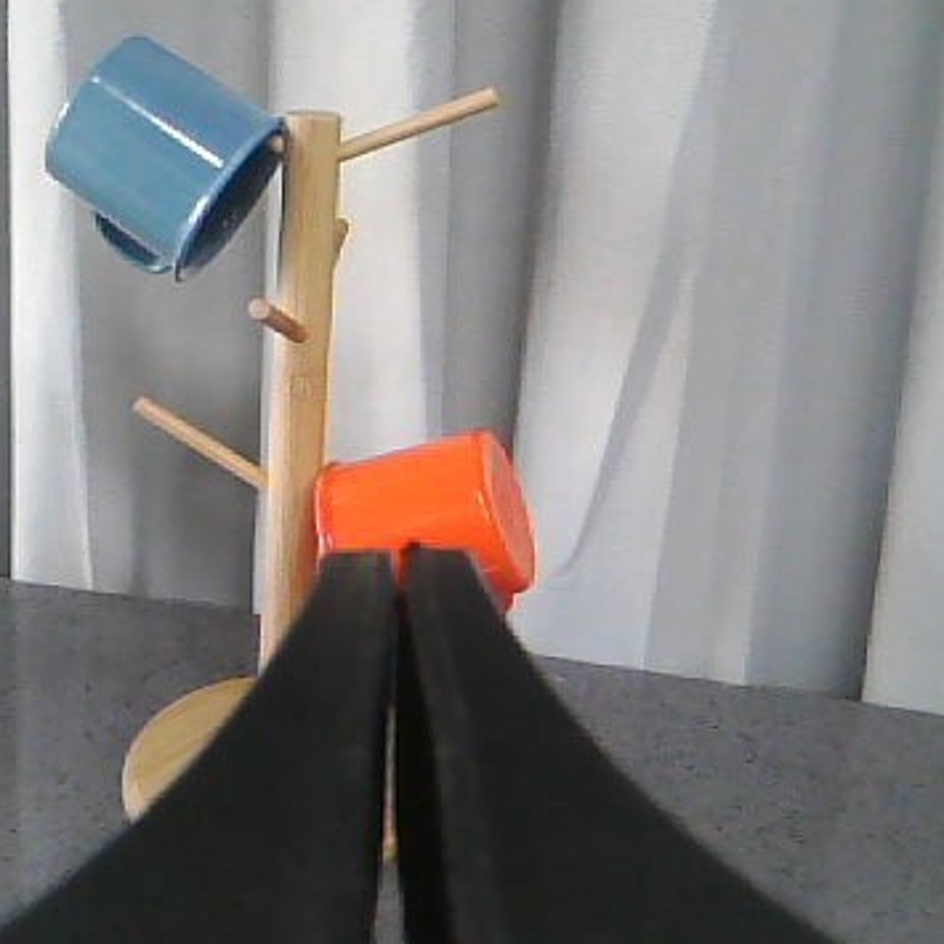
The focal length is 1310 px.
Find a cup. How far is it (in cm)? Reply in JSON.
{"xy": [160, 147], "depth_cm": 47.9}
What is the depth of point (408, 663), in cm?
9.3
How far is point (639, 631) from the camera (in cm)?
66.7
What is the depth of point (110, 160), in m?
0.486
